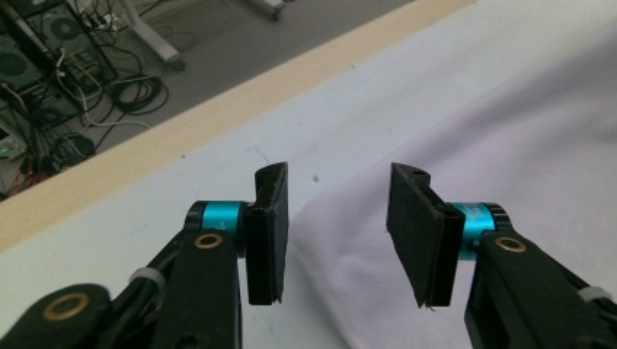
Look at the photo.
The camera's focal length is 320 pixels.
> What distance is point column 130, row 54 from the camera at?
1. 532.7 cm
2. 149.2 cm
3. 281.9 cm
2
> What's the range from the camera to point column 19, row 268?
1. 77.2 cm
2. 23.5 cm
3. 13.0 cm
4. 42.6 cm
2
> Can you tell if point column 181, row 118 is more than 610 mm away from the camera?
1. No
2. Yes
1
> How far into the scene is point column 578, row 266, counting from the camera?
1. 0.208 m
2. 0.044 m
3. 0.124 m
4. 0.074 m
1
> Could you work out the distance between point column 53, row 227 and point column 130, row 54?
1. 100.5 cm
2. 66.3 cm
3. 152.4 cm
3
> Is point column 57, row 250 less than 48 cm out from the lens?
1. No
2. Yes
2
